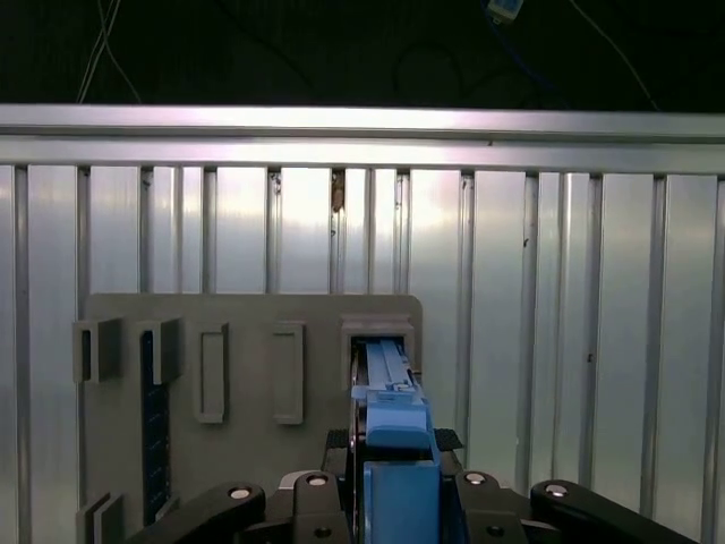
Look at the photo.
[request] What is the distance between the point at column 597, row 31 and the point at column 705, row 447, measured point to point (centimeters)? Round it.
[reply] roughly 110 centimeters
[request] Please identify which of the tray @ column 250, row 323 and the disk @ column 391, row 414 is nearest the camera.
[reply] the disk
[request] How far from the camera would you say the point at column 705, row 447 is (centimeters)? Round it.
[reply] roughly 28 centimeters
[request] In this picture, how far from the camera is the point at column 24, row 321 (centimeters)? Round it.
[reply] roughly 28 centimeters
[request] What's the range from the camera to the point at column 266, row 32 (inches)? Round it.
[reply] roughly 42 inches
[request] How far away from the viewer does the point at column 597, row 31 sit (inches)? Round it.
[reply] roughly 42 inches
